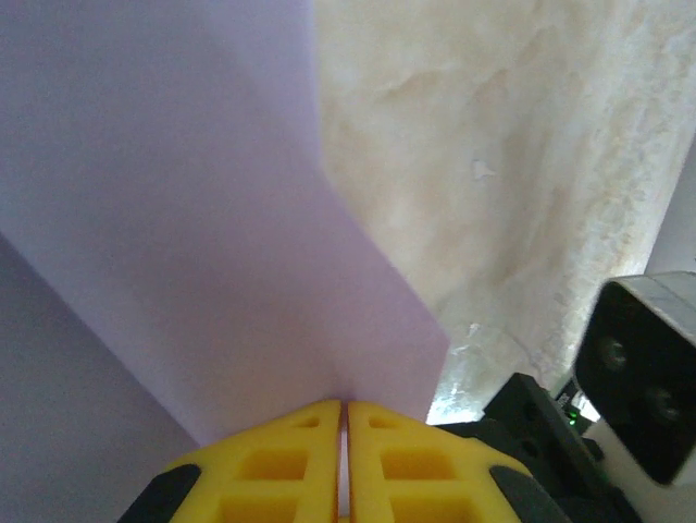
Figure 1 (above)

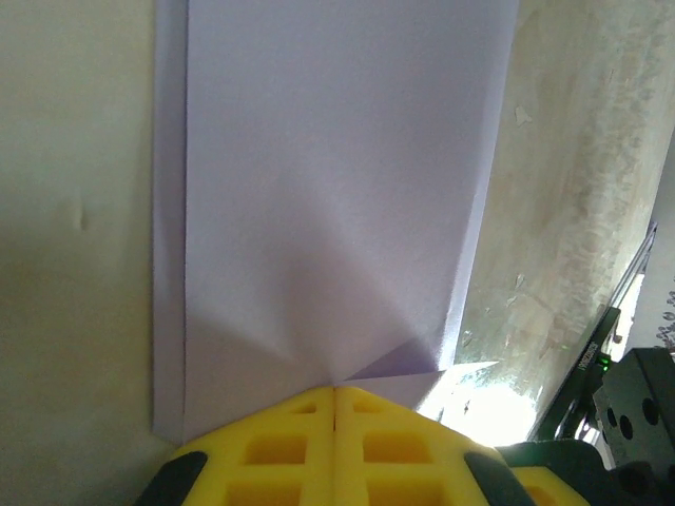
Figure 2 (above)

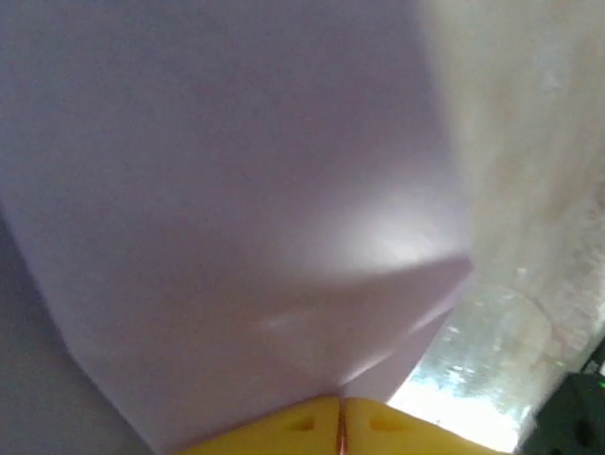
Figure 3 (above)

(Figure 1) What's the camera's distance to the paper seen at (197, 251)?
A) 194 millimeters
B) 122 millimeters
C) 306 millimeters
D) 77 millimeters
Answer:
D
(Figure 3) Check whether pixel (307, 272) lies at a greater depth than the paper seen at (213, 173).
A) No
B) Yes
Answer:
B
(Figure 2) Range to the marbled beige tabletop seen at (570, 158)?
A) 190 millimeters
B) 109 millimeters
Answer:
A
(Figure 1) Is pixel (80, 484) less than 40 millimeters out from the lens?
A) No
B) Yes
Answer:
A
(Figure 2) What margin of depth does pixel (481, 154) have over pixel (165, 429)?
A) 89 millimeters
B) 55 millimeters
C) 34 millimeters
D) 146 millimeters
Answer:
B
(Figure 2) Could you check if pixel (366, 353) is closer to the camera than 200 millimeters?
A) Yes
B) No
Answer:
A
